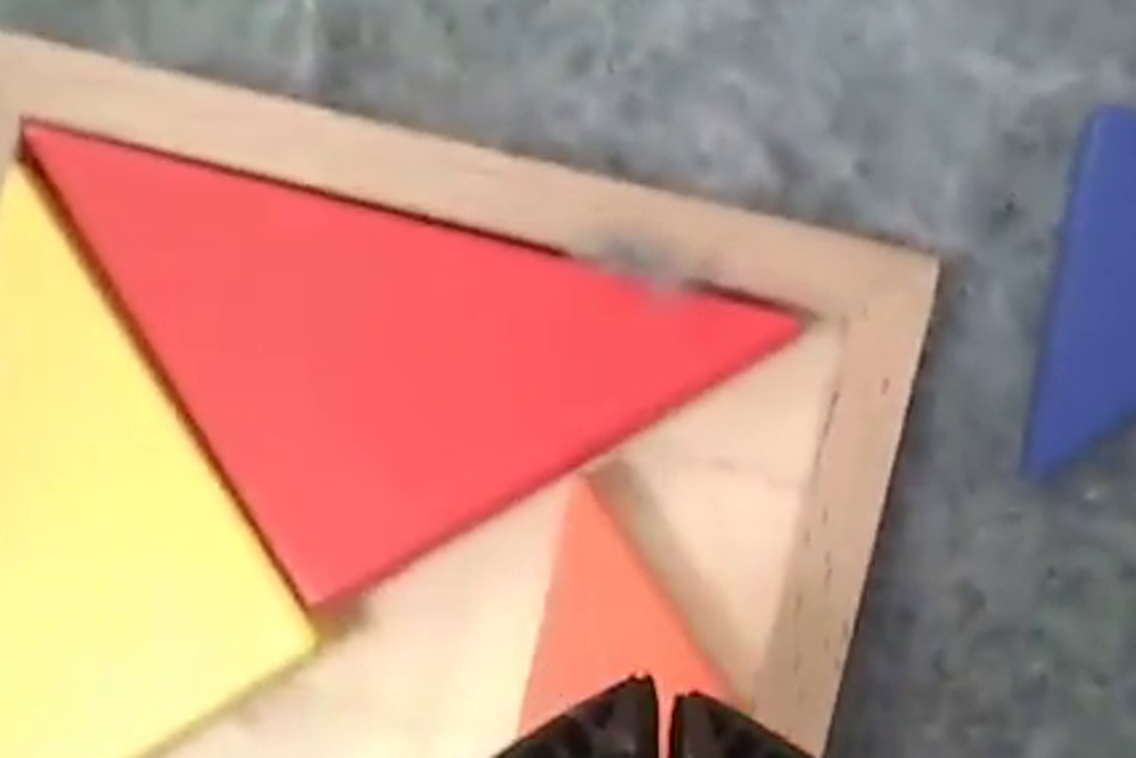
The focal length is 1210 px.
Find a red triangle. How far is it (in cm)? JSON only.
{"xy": [401, 353], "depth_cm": 15.1}
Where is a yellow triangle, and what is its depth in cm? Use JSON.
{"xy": [65, 580], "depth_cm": 15.3}
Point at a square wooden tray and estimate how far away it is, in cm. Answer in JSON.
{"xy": [870, 457], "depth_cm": 15.0}
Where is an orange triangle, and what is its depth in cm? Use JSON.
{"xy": [590, 620], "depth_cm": 15.6}
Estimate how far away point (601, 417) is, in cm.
15.1
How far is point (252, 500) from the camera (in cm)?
15.1
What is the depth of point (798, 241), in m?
0.151
